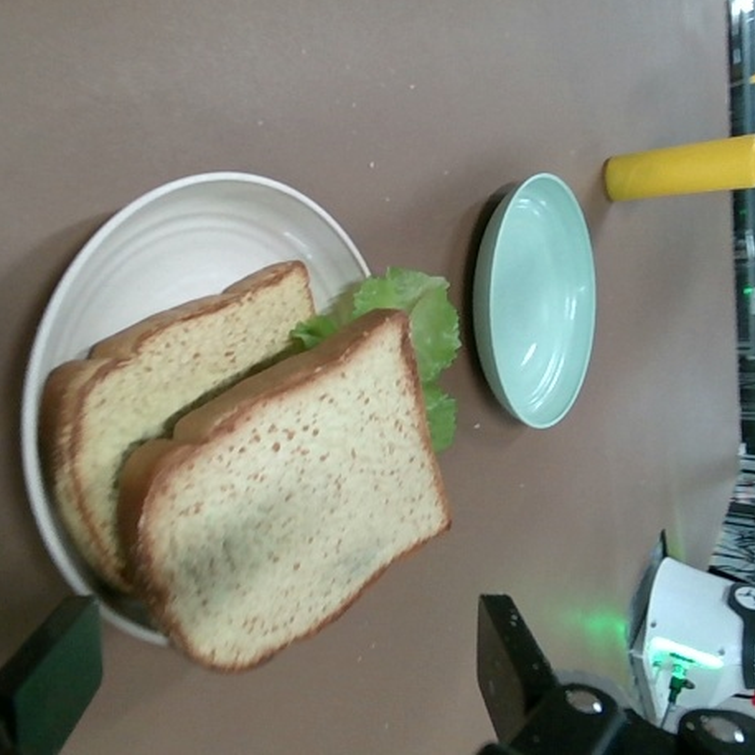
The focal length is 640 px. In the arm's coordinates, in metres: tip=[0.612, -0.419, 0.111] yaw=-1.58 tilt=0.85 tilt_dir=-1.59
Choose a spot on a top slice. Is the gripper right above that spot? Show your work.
Top slice: at (286, 498)
Going straight down, the gripper lands at: (100, 527)
Offset right in the picture ≈ 0.064 m
Offset up in the picture ≈ 0.001 m
Picture right, in the arm's axes = (cos(yaw), sin(yaw)) = (cos(-1.58), sin(-1.58)) = (-0.009, -1.000)
Picture up, in the arm's axes = (-sin(yaw), cos(yaw)) = (1.000, -0.009)
Move = offset right × picture right + offset up × picture up = 0.064 × (-0.009, -1.000) + 0.001 × (1.000, -0.009) = (0.000, -0.064) m
Goal = tip + move = (0.612, -0.419) + (0.000, -0.064) = (0.612, -0.483) m
Length of the move = √(0.000² + (-0.064)²) = 0.064 m
Lined up (within 0.02 m)? 0.064 ≥ 0.02, so no
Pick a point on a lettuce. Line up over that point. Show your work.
Lettuce: at (426, 302)
Going straight down, the gripper lands at: (100, 527)
Offset right in the picture ≈ 0.176 m
Offset up in the picture ≈ 0.079 m
Picture right, in the arm's axes = (cos(yaw), sin(yaw)) = (cos(-1.58), sin(-1.58)) = (-0.009, -1.000)
Picture up, in the arm's axes = (-sin(yaw), cos(yaw)) = (1.000, -0.009)
Move = offset right × picture right + offset up × picture up = 0.176 × (-0.009, -1.000) + 0.079 × (1.000, -0.009) = (0.077, -0.177) m
Goal = tip + move = (0.612, -0.419) + (0.077, -0.177) = (0.689, -0.596) m
Length of the move = √(0.077² + (-0.177)²) = 0.193 m
Lined up before moving (within 0.02 m)? 0.193 ≥ 0.02, so no
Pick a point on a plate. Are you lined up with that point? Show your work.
Plate: at (154, 244)
Going straight down, the gripper lands at: (100, 527)
Offset right in the picture ≈ 0.038 m
Offset up in the picture ≈ 0.103 m
Picture right, in the arm's axes = (cos(yaw), sin(yaw)) = (cos(-1.58), sin(-1.58)) = (-0.009, -1.000)
Picture up, in the arm's axes = (-sin(yaw), cos(yaw)) = (1.000, -0.009)
Move = offset right × picture right + offset up × picture up = 0.038 × (-0.009, -1.000) + 0.103 × (1.000, -0.009) = (0.103, -0.039) m
Goal = tip + move = (0.612, -0.419) + (0.103, -0.039) = (0.715, -0.458) m
Length of the move = √(0.103² + (-0.039)²) = 0.110 m
Lined up (within 0.02 m)? 0.110 ≥ 0.02, so no
